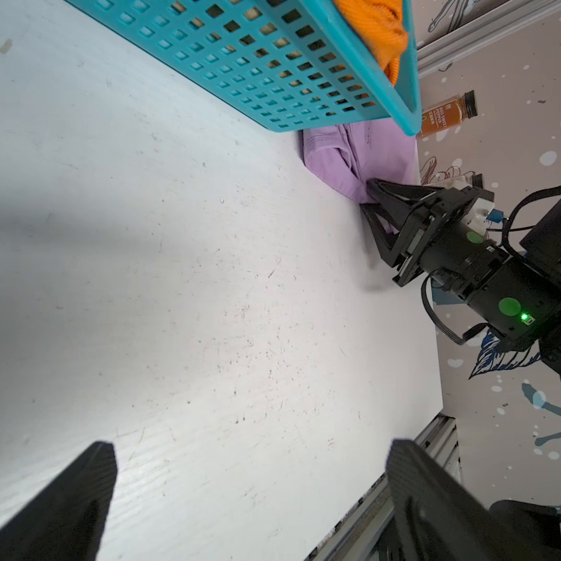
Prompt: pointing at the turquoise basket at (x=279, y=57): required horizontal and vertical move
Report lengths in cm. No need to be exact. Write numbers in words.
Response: One centimetre to the right / eleven centimetres up.

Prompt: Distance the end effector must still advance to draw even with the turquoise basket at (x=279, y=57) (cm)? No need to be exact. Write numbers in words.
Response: Thirteen centimetres.

